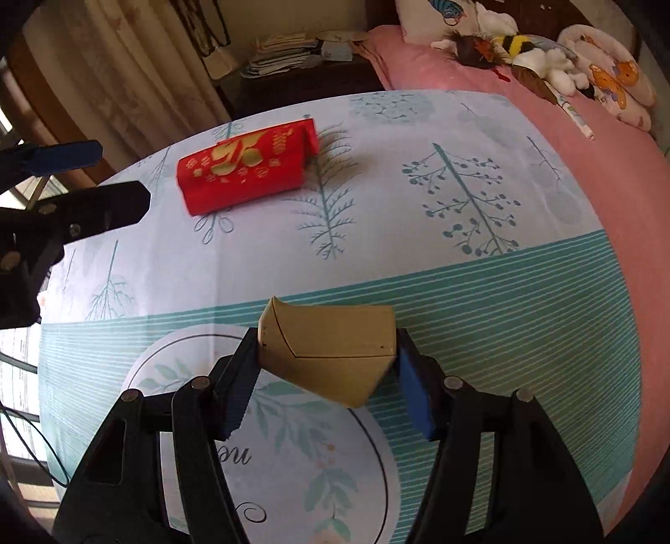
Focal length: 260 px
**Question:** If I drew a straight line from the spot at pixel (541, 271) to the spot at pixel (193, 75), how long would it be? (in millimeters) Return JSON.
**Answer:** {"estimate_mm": 917}

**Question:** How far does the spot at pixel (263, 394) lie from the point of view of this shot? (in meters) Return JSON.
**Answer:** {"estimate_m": 0.12}

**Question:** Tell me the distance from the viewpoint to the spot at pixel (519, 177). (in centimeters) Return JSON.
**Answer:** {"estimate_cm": 16}

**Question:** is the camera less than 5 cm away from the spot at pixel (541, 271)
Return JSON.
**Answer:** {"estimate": false}

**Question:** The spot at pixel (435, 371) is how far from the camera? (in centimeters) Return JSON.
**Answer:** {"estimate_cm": 8}

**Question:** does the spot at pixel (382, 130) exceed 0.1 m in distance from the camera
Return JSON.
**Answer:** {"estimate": true}

